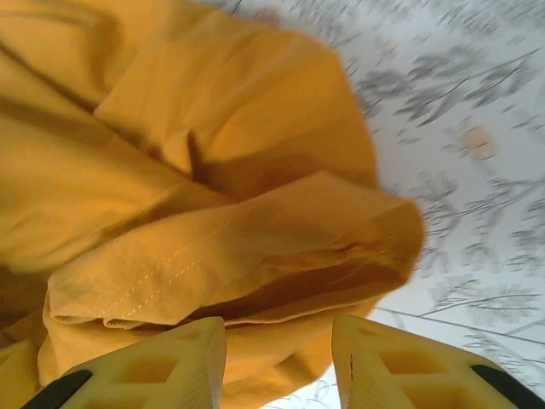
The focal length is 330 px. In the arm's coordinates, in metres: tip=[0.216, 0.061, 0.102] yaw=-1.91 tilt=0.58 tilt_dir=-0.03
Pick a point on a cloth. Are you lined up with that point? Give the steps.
Cloth: at (188, 174)
Spot straight below the gripper: (303, 296)
Offset right in the image ≈ -0.050 m
Offset up in the image ≈ 0.058 m
Image right, in the arm's axes = (cos(yaw), sin(yaw)) = (cos(-1.91), sin(-1.91)) = (-0.333, -0.943)
Image up, in the arm's axes = (-sin(yaw), cos(yaw)) = (0.943, -0.333)
Move = offset right * image right + offset up * image up = -0.050 * (-0.333, -0.943) + 0.058 * (0.943, -0.333) = (0.071, 0.028) m
Target = tip + move = (0.216, 0.061) + (0.071, 0.028) = (0.287, 0.089) m
Length of the move = sqrt(0.071^2 + 0.028^2) = 0.076 m
Lined up (within 0.02 m)? 0.076 >= 0.02, so no
